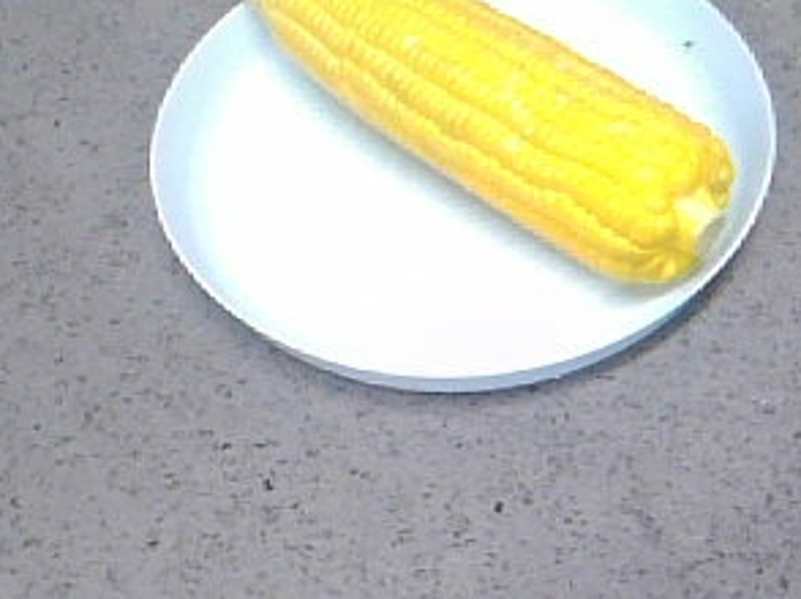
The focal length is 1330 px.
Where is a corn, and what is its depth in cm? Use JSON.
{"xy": [587, 159], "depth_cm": 35.0}
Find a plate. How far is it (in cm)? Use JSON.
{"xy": [344, 249], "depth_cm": 39.1}
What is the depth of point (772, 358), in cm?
36.7
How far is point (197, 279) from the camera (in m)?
0.366
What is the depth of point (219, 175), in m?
0.404
